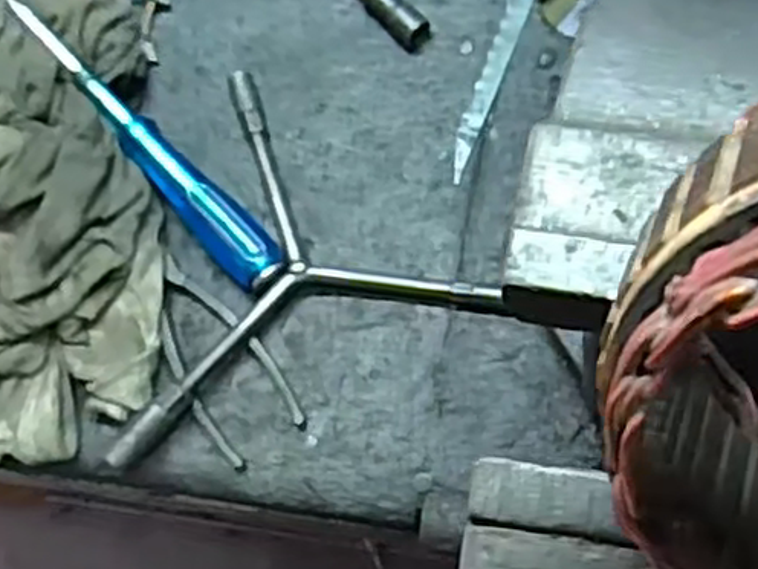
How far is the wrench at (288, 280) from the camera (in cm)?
53.2
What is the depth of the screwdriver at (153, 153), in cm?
53.3
